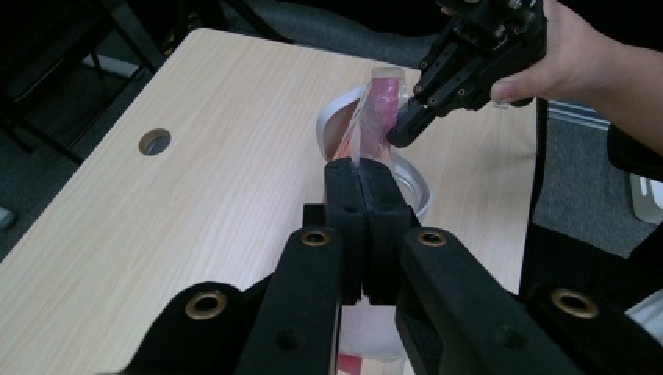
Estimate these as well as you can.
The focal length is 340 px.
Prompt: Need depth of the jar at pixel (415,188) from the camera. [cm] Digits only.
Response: 33.7

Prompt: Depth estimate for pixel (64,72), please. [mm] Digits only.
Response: 1003

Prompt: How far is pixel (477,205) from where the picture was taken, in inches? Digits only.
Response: 16.4

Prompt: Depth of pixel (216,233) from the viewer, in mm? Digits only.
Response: 425

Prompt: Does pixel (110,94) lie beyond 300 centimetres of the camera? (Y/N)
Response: N

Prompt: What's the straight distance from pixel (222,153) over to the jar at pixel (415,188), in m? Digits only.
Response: 0.283

